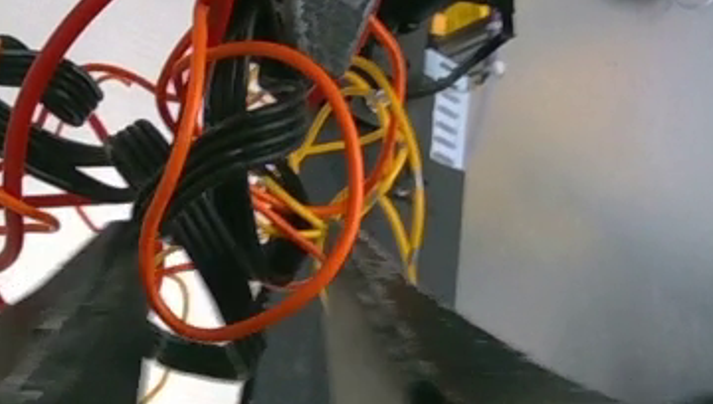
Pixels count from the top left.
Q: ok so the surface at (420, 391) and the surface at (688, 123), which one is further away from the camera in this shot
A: the surface at (688, 123)
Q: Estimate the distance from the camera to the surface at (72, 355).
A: 0.088 metres
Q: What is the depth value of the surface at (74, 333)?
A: 0.092 metres
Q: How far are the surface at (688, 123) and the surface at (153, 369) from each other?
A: 0.524 metres
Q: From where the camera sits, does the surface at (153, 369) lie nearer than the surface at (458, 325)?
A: no
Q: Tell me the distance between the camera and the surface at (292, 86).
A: 0.128 metres
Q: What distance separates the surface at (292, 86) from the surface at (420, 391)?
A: 0.061 metres
